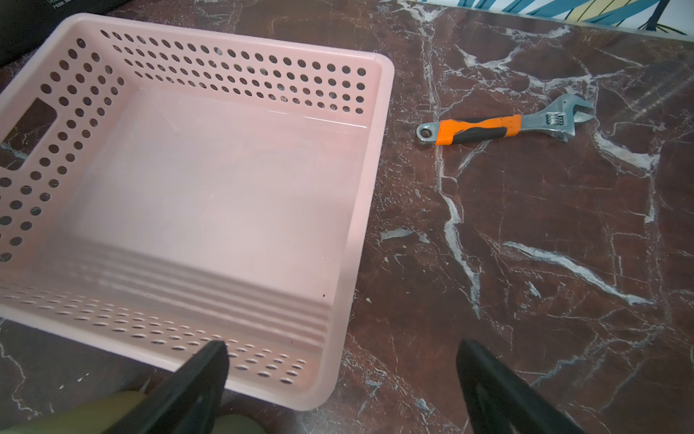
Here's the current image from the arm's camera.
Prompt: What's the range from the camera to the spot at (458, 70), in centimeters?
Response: About 32.0 centimeters.

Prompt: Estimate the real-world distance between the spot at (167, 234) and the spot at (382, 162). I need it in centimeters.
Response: Approximately 24.2 centimeters.

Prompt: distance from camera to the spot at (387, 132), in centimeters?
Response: It's 29.1 centimeters away.

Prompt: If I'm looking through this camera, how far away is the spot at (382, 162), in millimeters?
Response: It's roughly 278 millimeters from the lens.

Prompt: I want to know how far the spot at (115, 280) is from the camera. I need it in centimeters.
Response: I'd estimate 24.2 centimeters.

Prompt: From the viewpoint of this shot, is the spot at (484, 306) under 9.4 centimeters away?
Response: no

